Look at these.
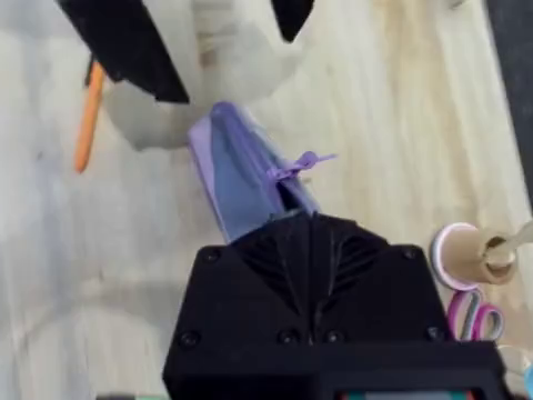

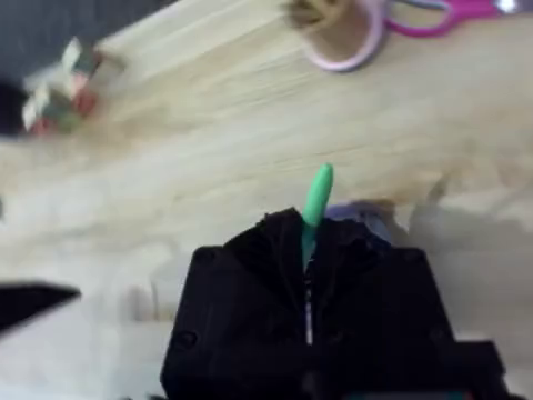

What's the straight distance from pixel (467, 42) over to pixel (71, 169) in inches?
21.8
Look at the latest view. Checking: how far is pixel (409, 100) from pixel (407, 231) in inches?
4.7
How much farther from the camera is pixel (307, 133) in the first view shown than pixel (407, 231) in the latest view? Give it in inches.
4.0
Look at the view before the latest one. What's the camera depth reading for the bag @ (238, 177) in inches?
14.0
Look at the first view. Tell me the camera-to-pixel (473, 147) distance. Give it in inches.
19.9
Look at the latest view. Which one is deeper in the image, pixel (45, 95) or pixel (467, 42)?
pixel (45, 95)
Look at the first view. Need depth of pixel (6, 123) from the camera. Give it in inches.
15.0
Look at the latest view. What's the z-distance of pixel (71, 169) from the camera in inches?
24.8
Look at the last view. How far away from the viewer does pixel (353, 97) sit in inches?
15.3
